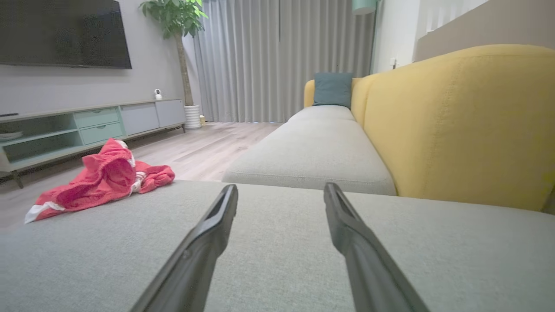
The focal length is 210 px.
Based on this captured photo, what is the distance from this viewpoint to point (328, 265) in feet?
0.848

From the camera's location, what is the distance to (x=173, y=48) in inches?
127.61

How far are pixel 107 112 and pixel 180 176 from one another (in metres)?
1.222

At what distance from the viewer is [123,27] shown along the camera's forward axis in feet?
7.786

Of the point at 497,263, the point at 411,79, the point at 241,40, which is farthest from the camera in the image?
the point at 241,40

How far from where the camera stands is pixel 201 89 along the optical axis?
4.007 meters

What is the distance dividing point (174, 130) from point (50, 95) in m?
1.607

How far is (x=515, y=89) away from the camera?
1.322 feet

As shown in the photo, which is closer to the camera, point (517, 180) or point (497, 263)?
point (497, 263)

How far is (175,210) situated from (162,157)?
1908 mm

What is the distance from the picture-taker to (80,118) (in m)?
1.826

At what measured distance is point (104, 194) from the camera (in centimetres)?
44.5

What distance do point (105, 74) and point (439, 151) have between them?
10.268 feet

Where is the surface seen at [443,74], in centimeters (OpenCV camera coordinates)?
(37.9, -22.6, 47.4)

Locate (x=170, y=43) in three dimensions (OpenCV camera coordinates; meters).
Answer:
(-1.622, -1.962, 3.167)

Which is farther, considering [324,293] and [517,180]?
[517,180]

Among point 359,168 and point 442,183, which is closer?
point 442,183

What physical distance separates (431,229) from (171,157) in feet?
7.030

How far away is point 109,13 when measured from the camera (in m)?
2.199

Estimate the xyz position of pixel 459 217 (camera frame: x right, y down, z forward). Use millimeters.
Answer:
(307, 75, 352)

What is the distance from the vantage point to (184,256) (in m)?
0.068

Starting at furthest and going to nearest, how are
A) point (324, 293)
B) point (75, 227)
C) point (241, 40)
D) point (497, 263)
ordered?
point (241, 40) → point (75, 227) → point (497, 263) → point (324, 293)

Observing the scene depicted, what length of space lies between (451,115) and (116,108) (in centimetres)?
267.4
